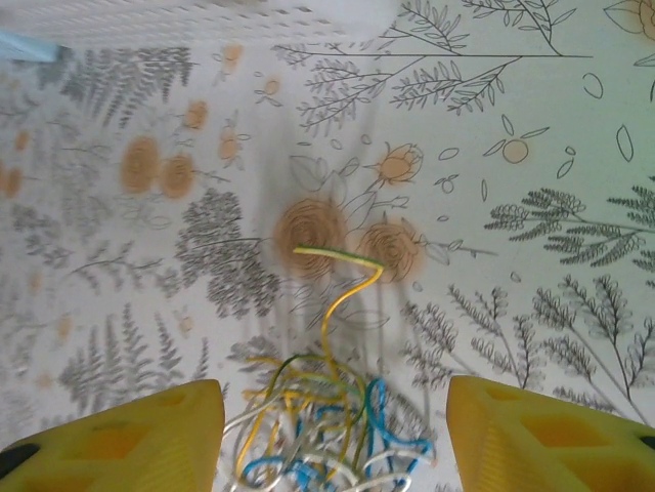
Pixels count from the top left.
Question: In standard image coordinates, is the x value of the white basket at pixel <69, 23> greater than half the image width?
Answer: No

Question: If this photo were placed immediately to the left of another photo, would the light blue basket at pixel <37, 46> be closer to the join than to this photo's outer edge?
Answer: No

